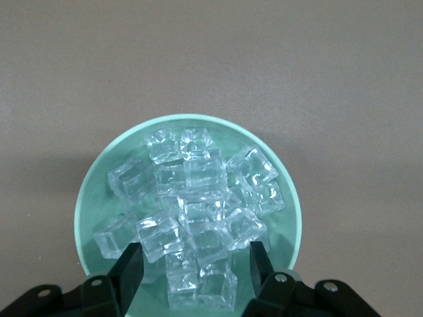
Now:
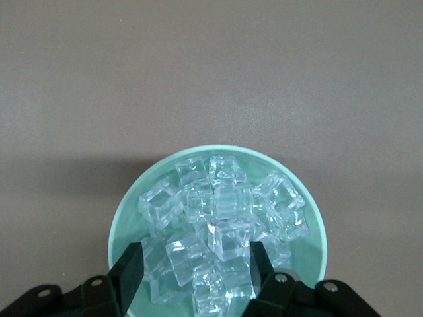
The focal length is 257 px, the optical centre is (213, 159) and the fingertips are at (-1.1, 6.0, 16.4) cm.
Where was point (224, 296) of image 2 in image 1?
[198, 273]
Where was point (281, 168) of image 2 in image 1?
[256, 141]
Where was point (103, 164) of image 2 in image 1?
[76, 144]
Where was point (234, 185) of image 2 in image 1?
[206, 158]
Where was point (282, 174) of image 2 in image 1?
[255, 145]
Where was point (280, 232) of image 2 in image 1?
[256, 207]
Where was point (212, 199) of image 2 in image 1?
[183, 173]
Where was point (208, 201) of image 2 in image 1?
[179, 176]
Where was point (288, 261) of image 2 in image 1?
[264, 237]
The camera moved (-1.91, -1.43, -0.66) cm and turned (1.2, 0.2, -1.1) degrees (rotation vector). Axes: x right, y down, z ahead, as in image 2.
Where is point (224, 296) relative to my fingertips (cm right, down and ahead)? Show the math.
In image 1: (198, 273)
Lens distortion: small
Corrected for the turn = (198, 273) rotated by (-1.2, -0.2, 1.1) degrees = (195, 279)
Shift in x = 195 - 224 = -29 px
Pixels from centre = 195 - 213 = -18 px
Depth = (focal length × move right - pixels from centre × move ahead) / shift = (257 × (-1.91) - (-18) × (-0.66)) / (-29) = (-490.87 - 11.88) / (-29) = -502.75 / (-29) = 17.3 cm
Right of the camera = (x - centre x) × depth / focal length = (224 - 213) × 17.3 / 257 = 0.7 cm
Down from the camera = (y - centre y) × depth / focal length = (296 - 159) × 17.3 / 257 = 9.2 cm
From the fingertips = (right, down, depth) - fingertips = (0.7, 9.2, 17.3) - (-1.1, 6.0, 16.4) = (1.8, 3.2, 0.9) cm
If I closed now, would that point be between the fingertips? no
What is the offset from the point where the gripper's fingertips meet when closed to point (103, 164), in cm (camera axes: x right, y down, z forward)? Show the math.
In image 1: (76, 144)
Lens distortion: small
Corrected for the turn = (76, 144) rotated by (-1.2, -0.2, 1.1) degrees = (75, 147)
Shift in x = 75 - 103 = -28 px
Pixels from centre = 75 - 213 = -138 px
Depth = (focal length × move right - pixels from centre × move ahead) / shift = (257 × (-1.91) - (-138) × (-0.66)) / (-28) = (-490.87 - 91.08) / (-28) = -581.95 / (-28) = 20.8 cm
Right of the camera = (x - centre x) × depth / focal length = (103 - 213) × 20.8 / 257 = -8.9 cm
Down from the camera = (y - centre y) × depth / focal length = (164 - 159) × 20.8 / 257 = 0.4 cm
From the fingertips = (right, down, depth) - fingertips = (-8.9, 0.4, 20.8) - (-1.1, 6.0, 16.4) = (-7.8, -5.6, 4.4) cm
If I closed now, would that point be between the fingertips? no
